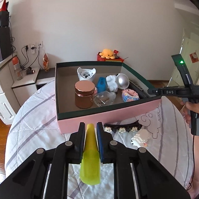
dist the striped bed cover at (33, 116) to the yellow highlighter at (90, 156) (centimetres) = 18
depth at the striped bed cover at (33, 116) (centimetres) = 18
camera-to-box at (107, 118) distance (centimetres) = 19
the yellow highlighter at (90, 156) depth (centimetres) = 8
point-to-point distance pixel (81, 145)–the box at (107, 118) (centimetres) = 12
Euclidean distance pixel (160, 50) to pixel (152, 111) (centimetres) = 219
